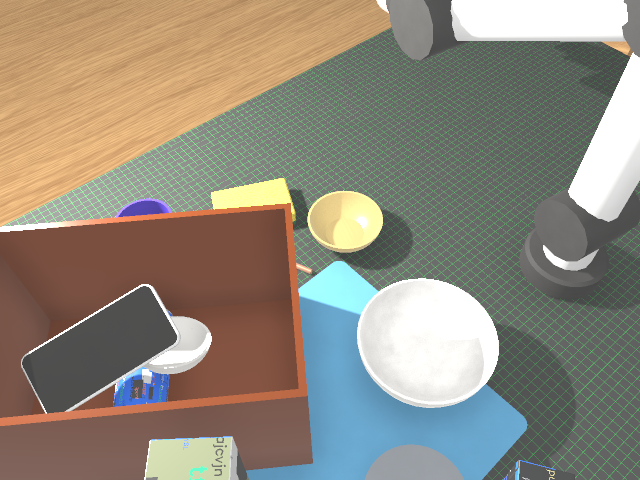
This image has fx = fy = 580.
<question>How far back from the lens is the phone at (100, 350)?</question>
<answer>56 centimeters.</answer>
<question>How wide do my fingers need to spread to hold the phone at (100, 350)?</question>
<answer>7 centimeters.</answer>
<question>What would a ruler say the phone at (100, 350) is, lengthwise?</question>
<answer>14 centimeters.</answer>
